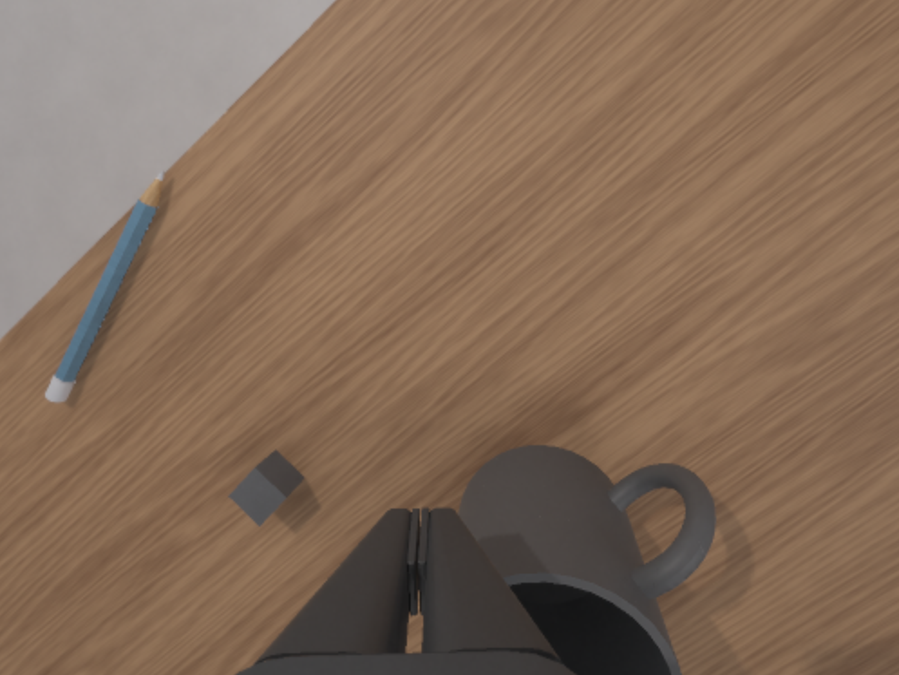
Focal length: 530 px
[request] In the image from the wrist camera, what shift lines the gripper up on the pencil?
[reply] 17.0 cm to the left, then 3.2 cm up
[request] What's the straight-line gap from fingertip to the cube?
[reply] Roughly 13.7 cm
[request] Gripper aimed at the point at (525, 388), within 1.9 cm? Return a boolean.
[reply] False
